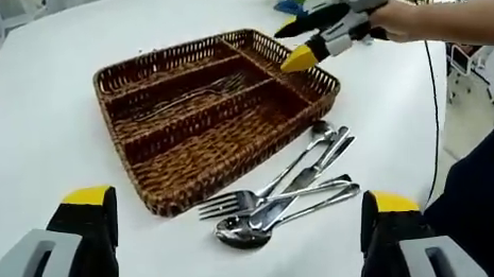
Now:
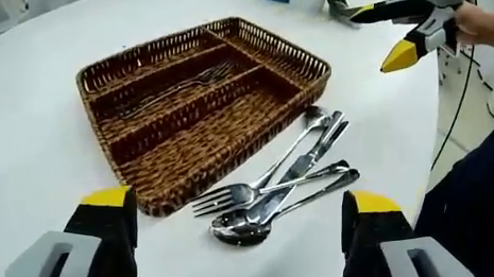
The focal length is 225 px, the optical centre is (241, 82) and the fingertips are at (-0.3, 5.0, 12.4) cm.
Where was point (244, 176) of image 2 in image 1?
[250, 184]
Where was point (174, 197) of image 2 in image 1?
[183, 199]
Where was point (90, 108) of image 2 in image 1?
[106, 109]
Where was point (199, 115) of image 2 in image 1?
[210, 122]
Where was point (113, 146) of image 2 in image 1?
[126, 147]
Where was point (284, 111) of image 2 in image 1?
[292, 124]
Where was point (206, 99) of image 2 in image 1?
[218, 108]
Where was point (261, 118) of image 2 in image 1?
[270, 129]
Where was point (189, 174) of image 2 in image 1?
[198, 178]
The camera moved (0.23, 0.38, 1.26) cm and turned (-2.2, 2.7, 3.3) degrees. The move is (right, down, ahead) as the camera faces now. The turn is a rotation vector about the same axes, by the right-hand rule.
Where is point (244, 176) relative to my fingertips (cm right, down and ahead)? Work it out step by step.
Same point in image 1: (250, 184)
Lens distortion: small
Corrected for the turn = (250, 184) rotated by (2.2, -2.7, -3.3) degrees = (245, 173)
Parallax in y = 173 − 176 = -3 px, too small to triangulate
Depth by eye ≈ 24.5 cm
Right of the camera ≈ 0.3 cm
Down from the camera ≈ 10.9 cm
Offset = (right, down, depth) − fingertips = (0.3, 10.9, 24.5) − (-0.3, 5.0, 12.4) = (0.6, 5.9, 12.1) cm
Between the fingers? no
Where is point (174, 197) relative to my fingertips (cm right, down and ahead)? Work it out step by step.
Same point in image 1: (183, 199)
Lens distortion: too large to triangulate
Depth by eye ≈ 18.4 cm
Right of the camera ≈ -6.3 cm
Down from the camera ≈ 10.8 cm
Offset = (right, down, depth) − fingertips = (-6.3, 10.8, 18.4) − (-0.3, 5.0, 12.4) = (-6.0, 5.8, 6.0) cm
Between the fingers? no
